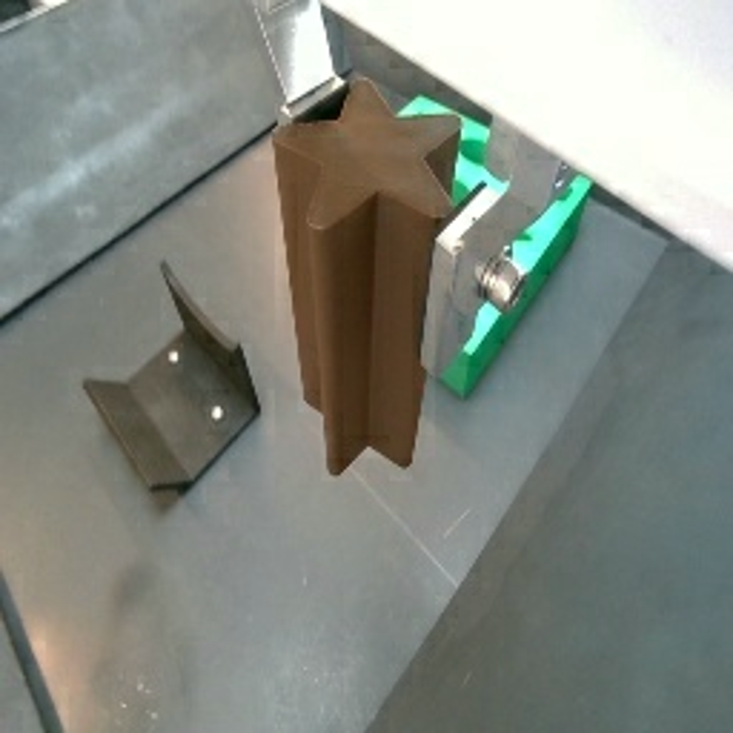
Given the dark floor at [545, 545] and point [582, 637], return the one farther from the camera.
=> The dark floor at [545, 545]
Measure point [399, 78] to the dark floor at [545, 545], straight line.
=> 55.0 cm
In terms of distance to the camera, which is greater: point [399, 78] or point [127, 239]?
=> Point [399, 78]
